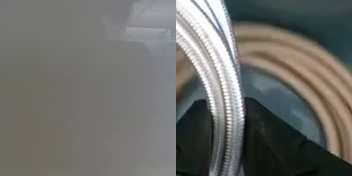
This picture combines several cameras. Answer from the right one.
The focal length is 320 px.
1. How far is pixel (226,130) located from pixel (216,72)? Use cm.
Best guess: 1.7 cm.
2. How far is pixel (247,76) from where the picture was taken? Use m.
0.194 m from the camera.
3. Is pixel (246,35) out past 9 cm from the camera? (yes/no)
yes
